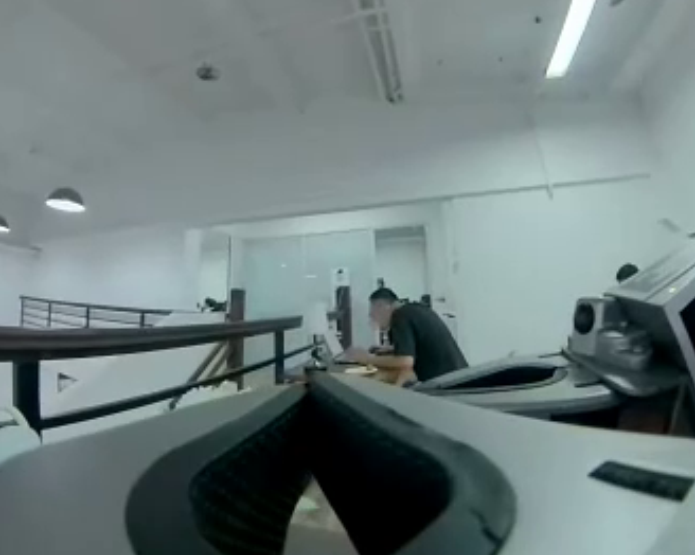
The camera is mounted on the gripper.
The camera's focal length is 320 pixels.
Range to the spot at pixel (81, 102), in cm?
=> Approximately 282.1 cm.
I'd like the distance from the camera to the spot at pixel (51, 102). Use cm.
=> Approximately 265.0 cm.
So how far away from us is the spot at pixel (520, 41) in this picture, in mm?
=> Approximately 2392 mm.
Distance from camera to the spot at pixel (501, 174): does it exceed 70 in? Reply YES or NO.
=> YES.
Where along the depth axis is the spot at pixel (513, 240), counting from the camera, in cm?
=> Approximately 309.1 cm.
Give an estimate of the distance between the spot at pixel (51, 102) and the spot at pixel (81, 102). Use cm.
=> Approximately 42.8 cm.
